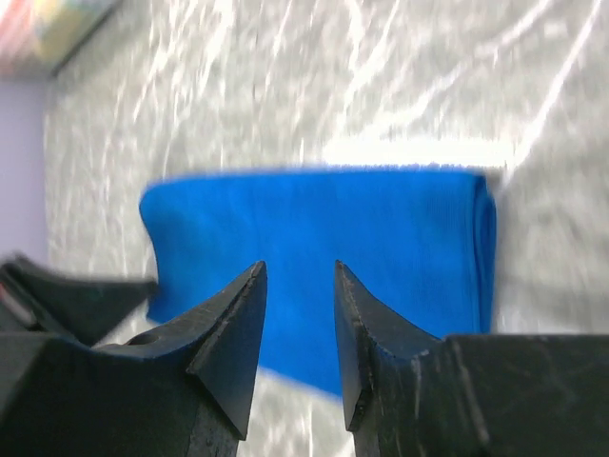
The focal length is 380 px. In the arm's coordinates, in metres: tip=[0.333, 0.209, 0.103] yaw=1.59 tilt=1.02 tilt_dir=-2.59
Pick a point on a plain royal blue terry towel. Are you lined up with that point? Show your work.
Plain royal blue terry towel: at (413, 230)
Spot straight below the gripper: (398, 253)
Offset right in the picture ≈ 0.008 m
Offset up in the picture ≈ 0.013 m
Picture right, in the arm's axes = (cos(yaw), sin(yaw)) = (cos(1.59), sin(1.59)) = (-0.019, 1.000)
Picture up, in the arm's axes = (-sin(yaw), cos(yaw)) = (-1.000, -0.019)
Move = offset right * picture right + offset up * picture up = 0.008 * (-0.019, 1.000) + 0.013 * (-1.000, -0.019) = (-0.013, 0.008) m
Target = tip + move = (0.333, 0.209) + (-0.013, 0.008) = (0.320, 0.217) m
Length of the move = sqrt((-0.013)^2 + 0.008^2) = 0.015 m
Lined up (within 0.02 m)? 0.015 < 0.02, so yes
